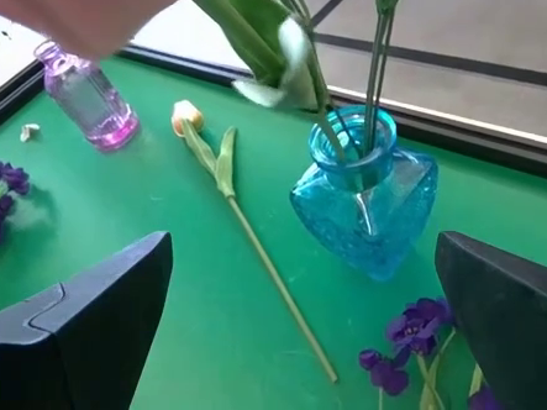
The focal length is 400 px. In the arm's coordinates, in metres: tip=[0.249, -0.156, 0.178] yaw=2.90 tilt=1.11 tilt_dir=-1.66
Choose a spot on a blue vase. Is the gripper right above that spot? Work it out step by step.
Blue vase: at (369, 206)
Going straight down, the gripper lands at: (386, 407)
Offset right in the picture ≈ 0.016 m, ignoring height (the point only appears left of the landing spot because of the viewpoint)
Offset up in the picture ≈ 0.075 m
Picture right, in the arm's axes = (cos(yaw), sin(yaw)) = (cos(2.90), sin(2.90)) = (-0.971, 0.239)
Picture up, in the arm's axes = (-sin(yaw), cos(yaw)) = (-0.239, -0.971)
Move = offset right · picture right + offset up · picture up = 0.016 · (-0.971, 0.239) + 0.075 · (-0.239, -0.971) = (-0.033, -0.069) m
Goal = tip + move = (0.249, -0.156) + (-0.033, -0.069) = (0.216, -0.225) m
Distance to move = √((-0.033)² + (-0.069)²) = 0.076 m
Lined up (within 0.02 m)? 0.076 ≥ 0.02, so no
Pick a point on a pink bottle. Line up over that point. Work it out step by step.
Pink bottle: at (85, 95)
Going straight down, the gripper lands at: (386, 407)
Offset right in the picture ≈ -0.255 m
Offset up in the picture ≈ 0.298 m
Picture right, in the arm's axes = (cos(yaw), sin(yaw)) = (cos(2.90), sin(2.90)) = (-0.971, 0.239)
Picture up, in the arm's axes = (-sin(yaw), cos(yaw)) = (-0.239, -0.971)
Move = offset right · picture right + offset up · picture up = -0.255 · (-0.971, 0.239) + 0.298 · (-0.239, -0.971) = (0.176, -0.350) m
Goal = tip + move = (0.249, -0.156) + (0.176, -0.350) = (0.425, -0.506) m
Distance to move = √(0.176² + (-0.350)²) = 0.392 m
Lined up before moving (within 0.02 m)? 0.392 ≥ 0.02, so no
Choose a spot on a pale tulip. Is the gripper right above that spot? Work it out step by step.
Pale tulip: at (189, 115)
Going straight down, the gripper lands at: (386, 407)
Offset right in the picture ≈ -0.153 m
Offset up in the picture ≈ 0.283 m
Picture right, in the arm's axes = (cos(yaw), sin(yaw)) = (cos(2.90), sin(2.90)) = (-0.971, 0.239)
Picture up, in the arm's axes = (-sin(yaw), cos(yaw)) = (-0.239, -0.971)
Move = offset right · picture right + offset up · picture up = -0.153 · (-0.971, 0.239) + 0.283 · (-0.239, -0.971) = (0.081, -0.311) m
Goal = tip + move = (0.249, -0.156) + (0.081, -0.311) = (0.330, -0.467) m
Distance to move = √(0.081² + (-0.311)²) = 0.321 m
Lined up (within 0.02 m)? 0.321 ≥ 0.02, so no
